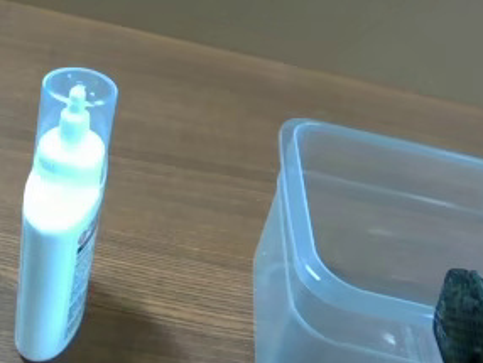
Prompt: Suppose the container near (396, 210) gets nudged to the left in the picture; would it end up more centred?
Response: yes

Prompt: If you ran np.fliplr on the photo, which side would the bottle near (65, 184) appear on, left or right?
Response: right

